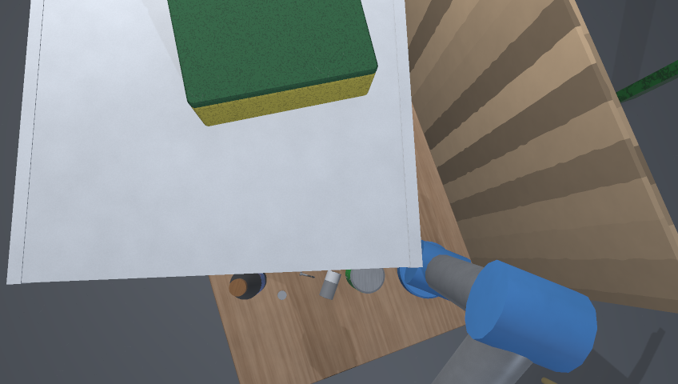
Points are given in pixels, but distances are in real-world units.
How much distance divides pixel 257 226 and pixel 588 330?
40.2 centimetres

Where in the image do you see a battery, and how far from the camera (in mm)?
[330,285], 919 mm

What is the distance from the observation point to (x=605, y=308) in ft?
6.399

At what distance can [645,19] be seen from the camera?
2.223 metres

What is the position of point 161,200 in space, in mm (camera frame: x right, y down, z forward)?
(-113, 5, 257)

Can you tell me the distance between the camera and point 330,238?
0.860 ft

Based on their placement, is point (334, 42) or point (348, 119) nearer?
point (334, 42)

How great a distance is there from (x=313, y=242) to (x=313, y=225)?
0.035 ft

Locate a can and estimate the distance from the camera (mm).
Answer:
(365, 279), 851 mm

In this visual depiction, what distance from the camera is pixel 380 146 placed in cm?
27.5

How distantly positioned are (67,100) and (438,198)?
2.818ft

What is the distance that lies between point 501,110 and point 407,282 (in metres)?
0.473

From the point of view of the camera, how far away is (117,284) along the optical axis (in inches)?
70.14

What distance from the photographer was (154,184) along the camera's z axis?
0.258 m

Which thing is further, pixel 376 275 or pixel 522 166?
pixel 522 166

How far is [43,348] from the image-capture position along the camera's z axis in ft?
5.634

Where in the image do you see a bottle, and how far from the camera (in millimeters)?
(247, 285), 729 millimeters

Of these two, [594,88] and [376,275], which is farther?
[376,275]

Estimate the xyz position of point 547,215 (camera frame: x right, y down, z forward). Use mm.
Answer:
(478, 54, 931)

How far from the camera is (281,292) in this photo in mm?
937
